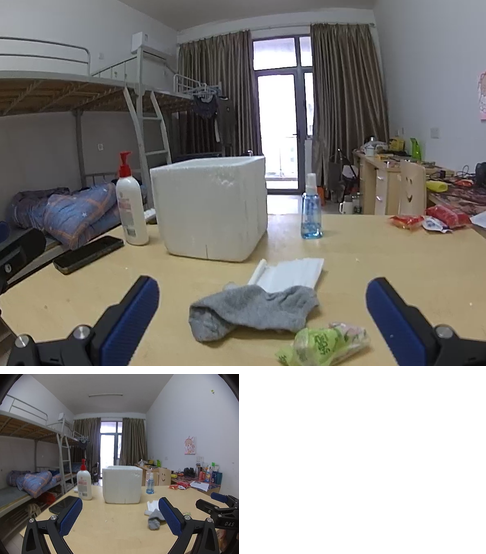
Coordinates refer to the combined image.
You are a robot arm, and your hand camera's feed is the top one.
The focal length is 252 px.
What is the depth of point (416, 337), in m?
0.063
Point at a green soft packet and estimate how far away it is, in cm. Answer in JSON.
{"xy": [322, 345], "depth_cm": 18.7}
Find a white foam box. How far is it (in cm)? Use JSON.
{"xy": [212, 210], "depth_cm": 39.4}
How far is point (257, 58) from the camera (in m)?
3.600
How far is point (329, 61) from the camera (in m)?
3.195
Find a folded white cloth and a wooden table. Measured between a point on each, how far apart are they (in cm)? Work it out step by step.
Folded white cloth: at (290, 274), depth ≈ 34.3 cm
Wooden table: at (425, 287), depth ≈ 28.9 cm
Offset across the image ≈ 19.4 cm
Depth offset = 34.3 − 28.9 = 5.4 cm
Total distance = √(offset across the image² + depth offset²) = √(19.4² + 5.4²) = 20.1 cm
